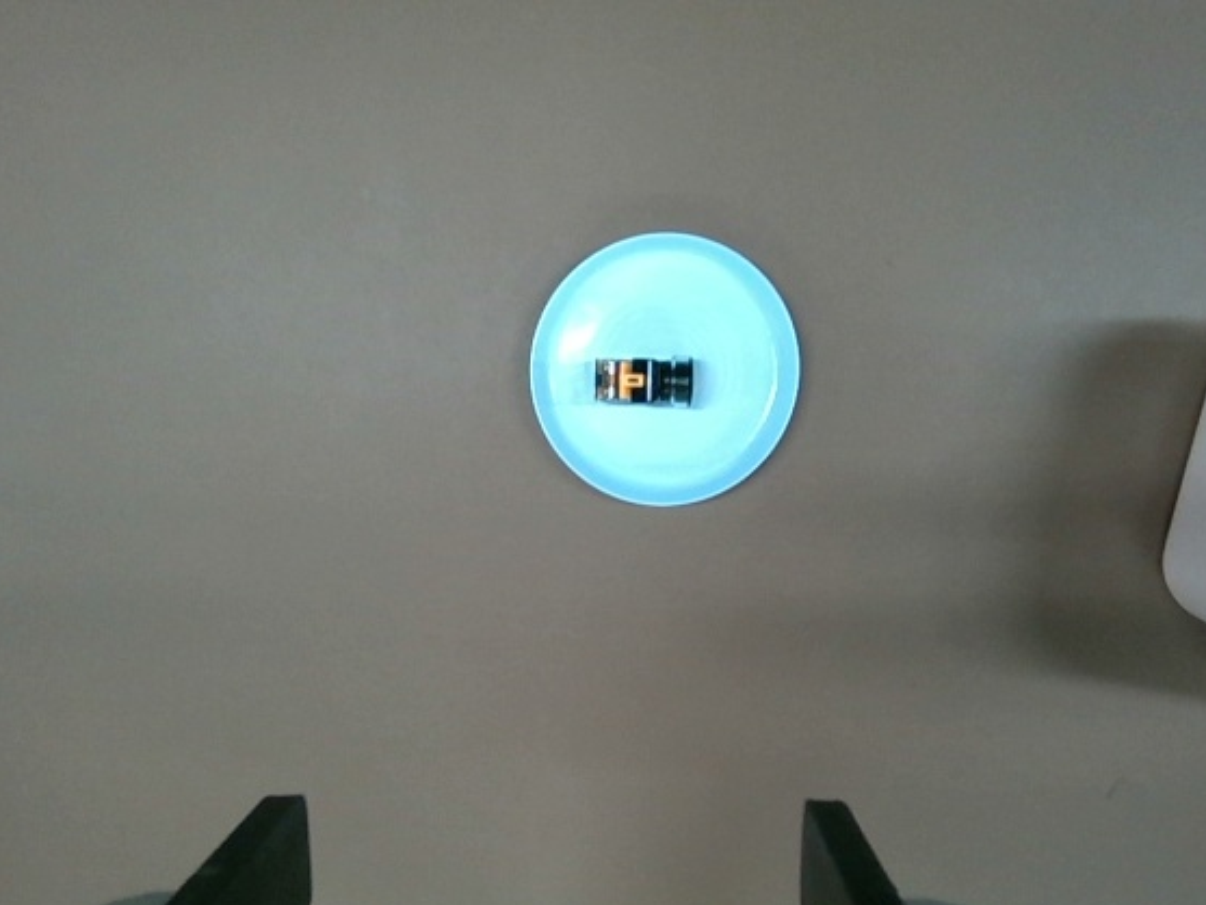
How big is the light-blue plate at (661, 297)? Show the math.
Real size ≈ 18.5 cm
Edge pixels: (664, 234), (664, 505)
Size in the image = 505 - 234 = 271 px
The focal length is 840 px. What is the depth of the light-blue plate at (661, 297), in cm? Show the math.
Depth = focal length × real size / size in the image = 840 × 18.5 / 271 = 57.3 cm
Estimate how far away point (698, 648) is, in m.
0.628
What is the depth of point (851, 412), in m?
0.592
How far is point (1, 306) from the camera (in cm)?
62.5
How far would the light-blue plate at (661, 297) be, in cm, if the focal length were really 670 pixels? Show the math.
Depth = focal length × real size / size in the image = 670 × 18.5 / 271 = 45.7 cm
